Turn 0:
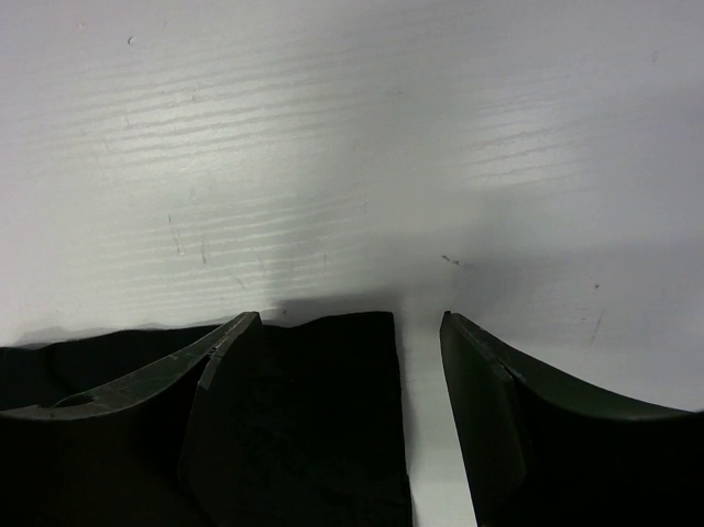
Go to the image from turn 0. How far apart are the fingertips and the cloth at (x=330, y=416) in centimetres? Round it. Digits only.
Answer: 4
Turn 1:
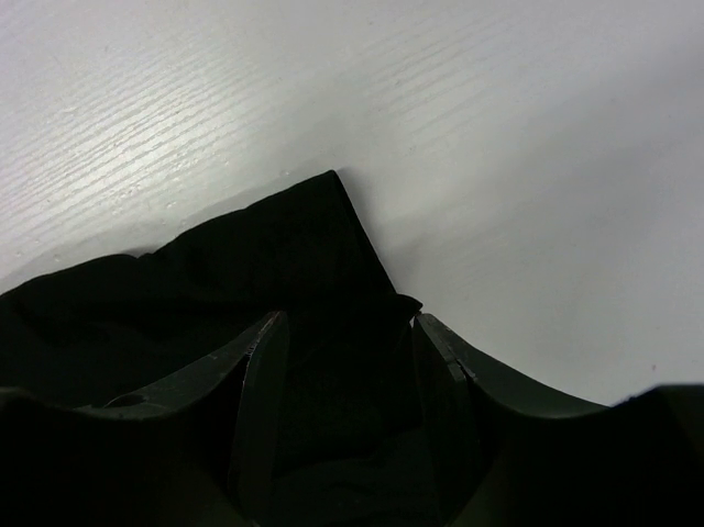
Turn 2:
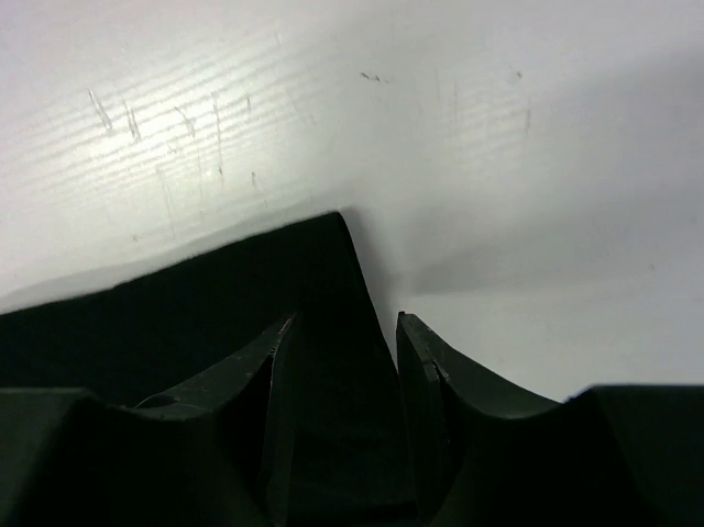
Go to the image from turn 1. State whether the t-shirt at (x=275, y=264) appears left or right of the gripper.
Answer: left
